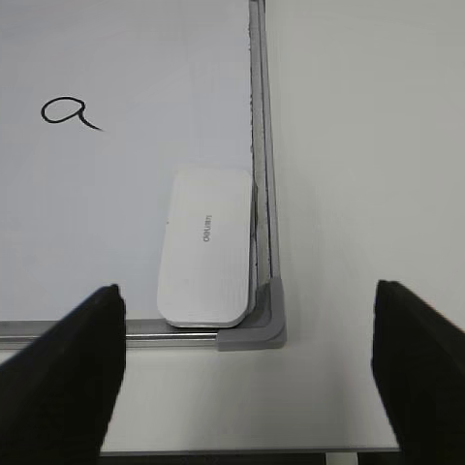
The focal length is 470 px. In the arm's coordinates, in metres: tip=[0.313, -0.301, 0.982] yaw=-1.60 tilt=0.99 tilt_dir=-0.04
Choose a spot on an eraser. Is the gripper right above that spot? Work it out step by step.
Eraser: pixel (206, 249)
Spot straight below the gripper: (238, 433)
Error right in the image ≈ -0.022 m
Error up in the image ≈ 0.115 m
Image right, in the arm's axes = (cos(yaw), sin(yaw)) = (cos(-1.60), sin(-1.60)) = (-0.029, -1.000)
Image up, in the arm's axes = (-sin(yaw), cos(yaw)) = (1.000, -0.029)
Move = error right · image right + error up · image up = -0.022 · (-0.029, -1.000) + 0.115 · (1.000, -0.029) = (0.116, 0.019) m
Target = tip + move = (0.313, -0.301) + (0.116, 0.019) = (0.429, -0.282) m
Distance to move = √(0.116² + 0.019²) = 0.118 m
Lined up (within 0.02 m)? 0.118 ≥ 0.02, so no
